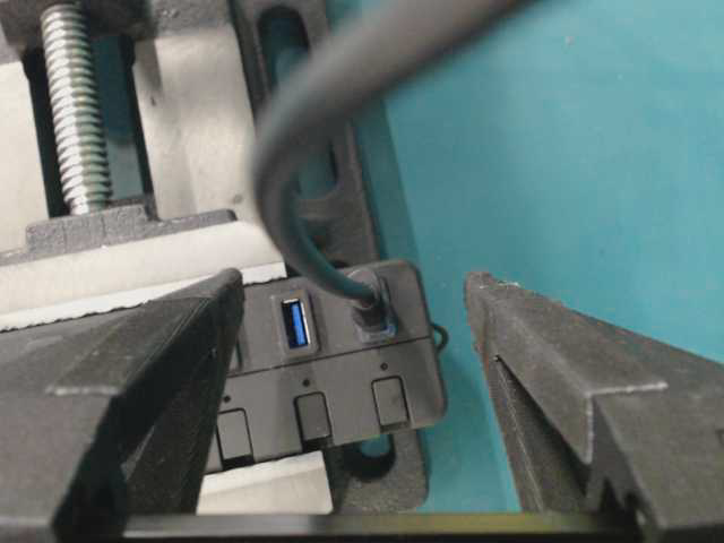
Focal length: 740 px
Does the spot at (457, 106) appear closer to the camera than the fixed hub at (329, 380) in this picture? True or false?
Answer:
False
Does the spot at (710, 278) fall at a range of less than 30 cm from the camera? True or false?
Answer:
True
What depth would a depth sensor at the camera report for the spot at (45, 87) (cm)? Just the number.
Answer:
23.1
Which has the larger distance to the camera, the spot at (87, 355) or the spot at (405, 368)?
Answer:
spot at (405, 368)
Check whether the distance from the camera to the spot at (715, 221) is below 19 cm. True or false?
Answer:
False
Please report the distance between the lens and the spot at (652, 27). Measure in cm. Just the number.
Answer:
26.7
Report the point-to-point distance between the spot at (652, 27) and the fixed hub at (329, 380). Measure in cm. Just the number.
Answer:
18.2
